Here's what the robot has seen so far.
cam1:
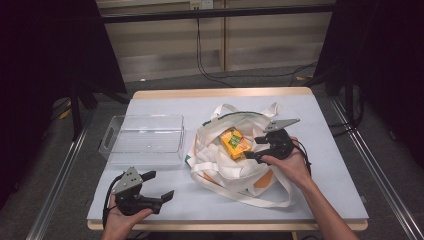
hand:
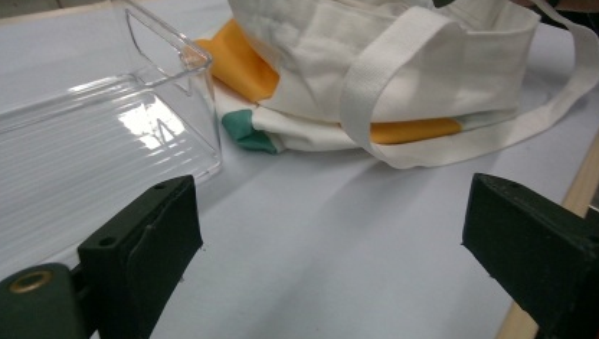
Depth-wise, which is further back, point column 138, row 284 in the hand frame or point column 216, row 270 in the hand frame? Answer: Point column 216, row 270 in the hand frame
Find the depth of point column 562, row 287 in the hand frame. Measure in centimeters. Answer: About 6.3 cm
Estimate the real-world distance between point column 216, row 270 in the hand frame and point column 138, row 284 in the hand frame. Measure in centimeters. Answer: About 10.7 cm
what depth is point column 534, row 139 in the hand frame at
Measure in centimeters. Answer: About 26.8 cm
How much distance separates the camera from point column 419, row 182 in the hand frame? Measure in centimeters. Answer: About 22.2 cm
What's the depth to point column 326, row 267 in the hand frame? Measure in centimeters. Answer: About 17.3 cm
